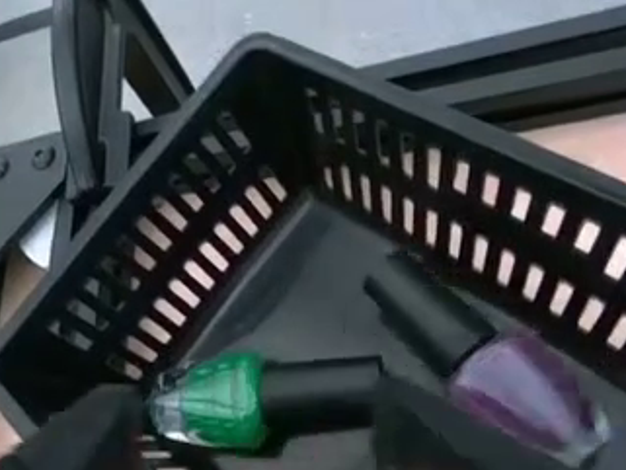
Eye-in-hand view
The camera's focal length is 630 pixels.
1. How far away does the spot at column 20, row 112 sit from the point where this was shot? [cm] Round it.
151cm
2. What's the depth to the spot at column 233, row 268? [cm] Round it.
18cm
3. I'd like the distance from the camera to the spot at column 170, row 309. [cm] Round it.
18cm
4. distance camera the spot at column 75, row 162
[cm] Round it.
19cm
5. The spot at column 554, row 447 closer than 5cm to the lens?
no
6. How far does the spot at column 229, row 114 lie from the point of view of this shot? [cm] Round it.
16cm
